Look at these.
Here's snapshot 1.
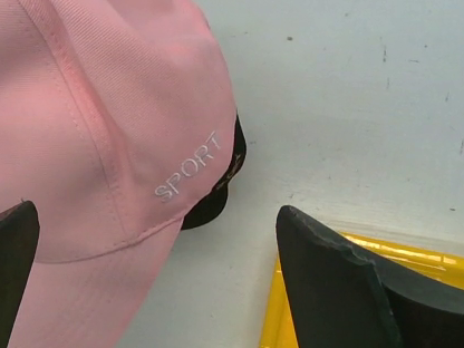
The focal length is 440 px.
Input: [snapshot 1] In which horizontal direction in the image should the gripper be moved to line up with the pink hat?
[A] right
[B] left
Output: [B]
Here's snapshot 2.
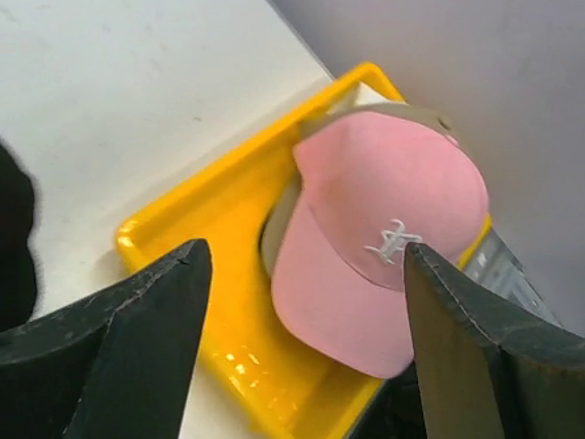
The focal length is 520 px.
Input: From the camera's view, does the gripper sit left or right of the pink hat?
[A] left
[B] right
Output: [A]
